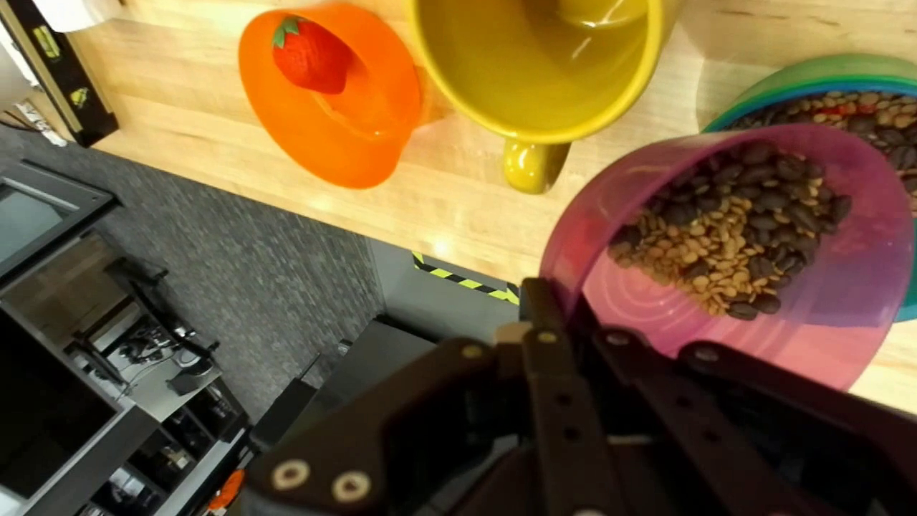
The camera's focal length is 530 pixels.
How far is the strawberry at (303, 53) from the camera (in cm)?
30.1
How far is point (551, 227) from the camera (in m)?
0.362
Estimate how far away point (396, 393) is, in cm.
10.4
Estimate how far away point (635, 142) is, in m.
0.289
